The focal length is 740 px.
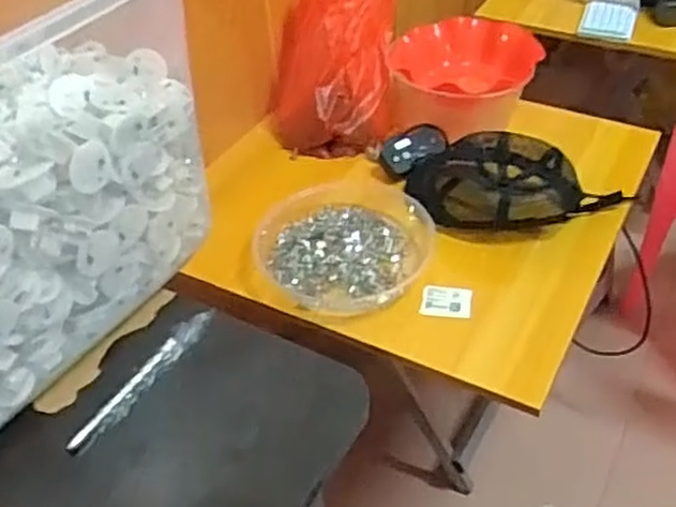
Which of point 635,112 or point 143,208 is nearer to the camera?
point 143,208

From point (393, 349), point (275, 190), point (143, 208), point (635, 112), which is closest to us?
point (143, 208)

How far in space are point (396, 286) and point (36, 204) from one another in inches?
21.71

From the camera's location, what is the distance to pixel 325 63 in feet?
3.908

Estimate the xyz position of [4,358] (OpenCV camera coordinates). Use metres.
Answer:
(-0.210, 0.066, 0.482)

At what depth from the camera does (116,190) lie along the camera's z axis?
1.688 ft

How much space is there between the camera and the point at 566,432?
126.4cm

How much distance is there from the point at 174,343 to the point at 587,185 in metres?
0.694

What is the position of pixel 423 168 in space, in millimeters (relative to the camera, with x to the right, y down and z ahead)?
(125, -123, 1077)

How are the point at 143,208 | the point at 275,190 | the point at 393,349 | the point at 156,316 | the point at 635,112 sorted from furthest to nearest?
1. the point at 635,112
2. the point at 275,190
3. the point at 393,349
4. the point at 156,316
5. the point at 143,208

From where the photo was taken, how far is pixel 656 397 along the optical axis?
1.470 meters

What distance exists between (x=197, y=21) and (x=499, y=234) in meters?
0.530

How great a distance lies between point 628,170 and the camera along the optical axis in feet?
3.614

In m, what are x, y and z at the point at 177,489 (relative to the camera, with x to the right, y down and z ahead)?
(-0.103, 0.151, 0.485)

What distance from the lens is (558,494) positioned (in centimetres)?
124.5

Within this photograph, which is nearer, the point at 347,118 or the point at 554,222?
the point at 554,222

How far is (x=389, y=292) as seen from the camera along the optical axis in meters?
0.929

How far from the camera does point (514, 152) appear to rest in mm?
1035

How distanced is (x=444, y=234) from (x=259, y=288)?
26.4 centimetres

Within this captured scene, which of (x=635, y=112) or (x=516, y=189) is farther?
(x=635, y=112)

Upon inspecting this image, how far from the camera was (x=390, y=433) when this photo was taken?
129.8cm

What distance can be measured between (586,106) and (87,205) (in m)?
1.772

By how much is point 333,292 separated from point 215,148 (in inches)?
15.16
